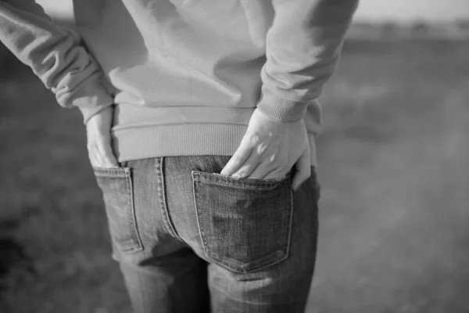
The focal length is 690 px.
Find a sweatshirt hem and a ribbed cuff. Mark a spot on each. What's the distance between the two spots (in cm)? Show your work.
Sweatshirt hem: pixel (180, 142), depth ≈ 101.4 cm
Ribbed cuff: pixel (282, 108), depth ≈ 98.6 cm
Gap across the image ≈ 15.7 cm
Depth gap = 101.4 - 98.6 = 2.8 cm
Distance = √(gap across the image² + depth gap²) = √(15.7² + 2.8²) = 15.9 cm
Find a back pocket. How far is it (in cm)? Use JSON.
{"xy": [243, 220], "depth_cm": 102.1}
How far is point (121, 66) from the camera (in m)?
1.07
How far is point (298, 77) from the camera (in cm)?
96.8
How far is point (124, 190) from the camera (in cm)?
106.5
